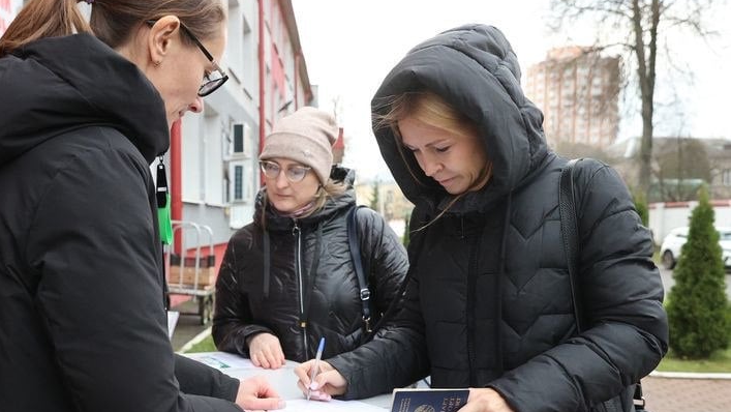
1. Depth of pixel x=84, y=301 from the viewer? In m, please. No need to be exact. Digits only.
1.15
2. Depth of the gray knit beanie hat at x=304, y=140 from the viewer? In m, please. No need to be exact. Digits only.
2.39
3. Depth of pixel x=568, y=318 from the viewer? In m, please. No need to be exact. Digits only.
1.53
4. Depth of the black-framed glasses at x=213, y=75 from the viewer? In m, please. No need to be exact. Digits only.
1.51
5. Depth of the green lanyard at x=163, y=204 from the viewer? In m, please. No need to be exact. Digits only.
1.64
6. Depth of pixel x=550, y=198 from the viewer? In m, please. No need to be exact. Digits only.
1.56
